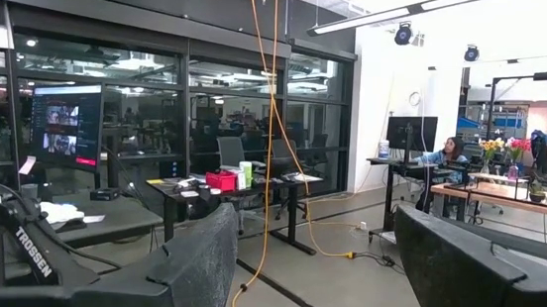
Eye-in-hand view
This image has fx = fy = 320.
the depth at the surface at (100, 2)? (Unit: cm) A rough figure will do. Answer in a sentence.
The surface at (100, 2) has a depth from the camera of 318 cm.
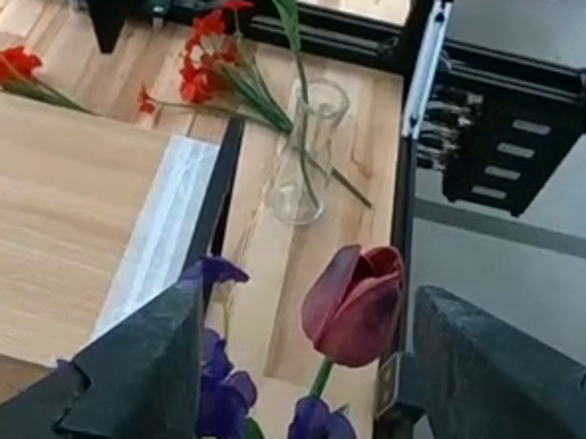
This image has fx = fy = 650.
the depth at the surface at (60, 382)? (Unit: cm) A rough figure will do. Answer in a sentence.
The surface at (60, 382) has a depth from the camera of 7 cm.
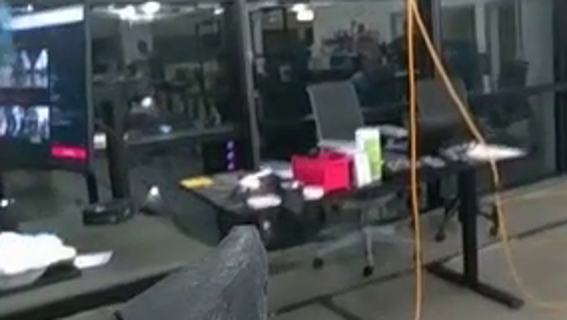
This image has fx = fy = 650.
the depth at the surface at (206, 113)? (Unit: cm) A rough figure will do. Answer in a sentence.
The surface at (206, 113) has a depth from the camera of 402 cm.
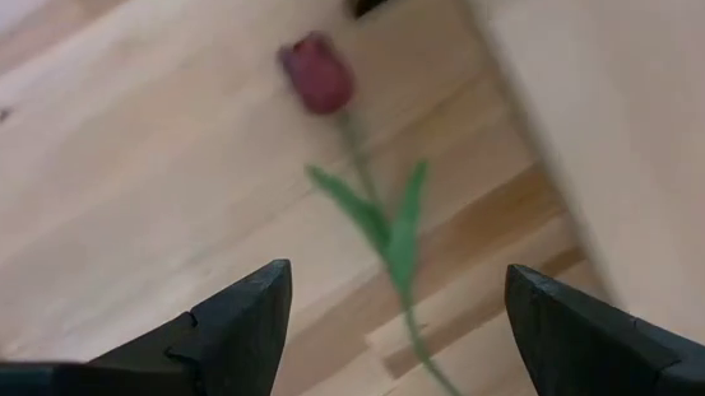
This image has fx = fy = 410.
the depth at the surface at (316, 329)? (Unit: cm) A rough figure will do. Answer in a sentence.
The surface at (316, 329) has a depth from the camera of 30 cm.
